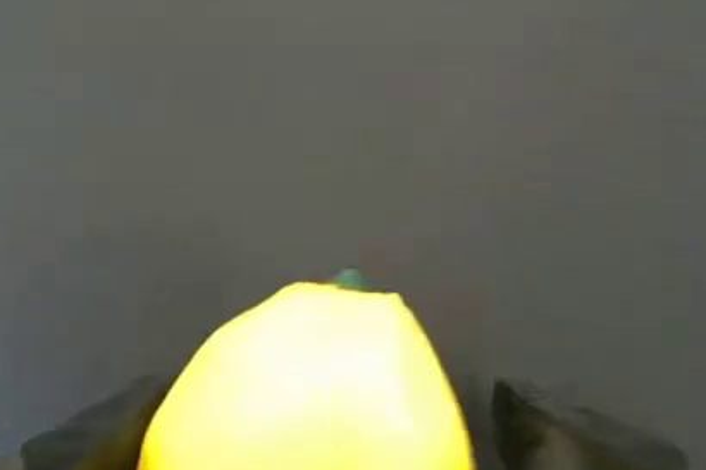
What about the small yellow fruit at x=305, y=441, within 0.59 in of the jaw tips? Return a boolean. False
